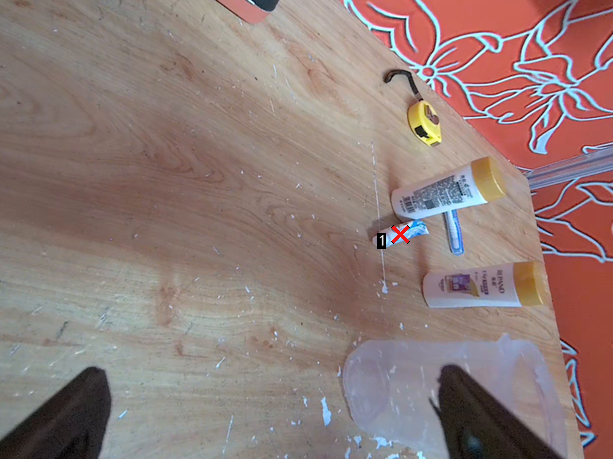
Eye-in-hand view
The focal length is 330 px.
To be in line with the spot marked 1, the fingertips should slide 15 centimetres to the right.
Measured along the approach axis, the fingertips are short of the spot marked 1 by 26 centimetres.
